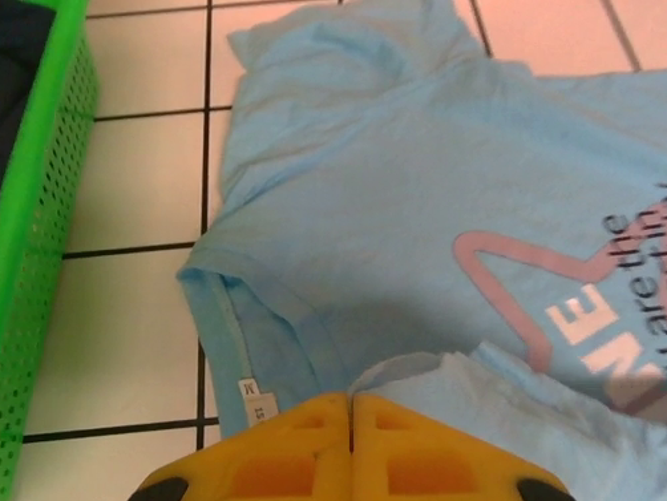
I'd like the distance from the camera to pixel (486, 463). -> The camera is 0.069 m from pixel (486, 463).
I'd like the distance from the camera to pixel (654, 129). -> The camera is 0.334 m from pixel (654, 129).
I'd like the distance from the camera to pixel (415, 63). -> The camera is 0.362 m from pixel (415, 63).
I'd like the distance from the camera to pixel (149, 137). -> The camera is 0.342 m from pixel (149, 137).
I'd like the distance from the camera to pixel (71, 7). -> The camera is 0.258 m from pixel (71, 7).
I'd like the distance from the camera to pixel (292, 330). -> The camera is 0.284 m from pixel (292, 330).
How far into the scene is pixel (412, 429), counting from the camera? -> It's 0.078 m away.
